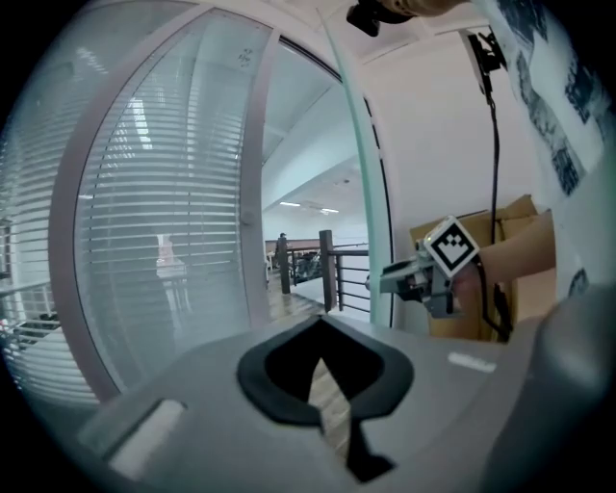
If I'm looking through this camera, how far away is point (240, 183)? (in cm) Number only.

30.3

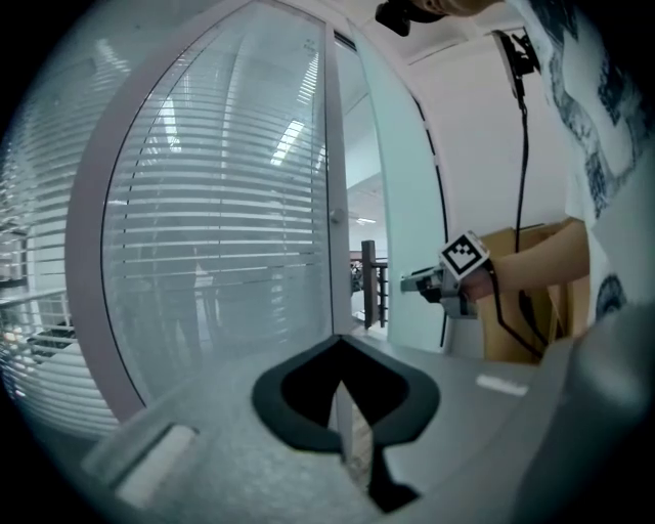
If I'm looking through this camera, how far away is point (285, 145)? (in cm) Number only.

25.3

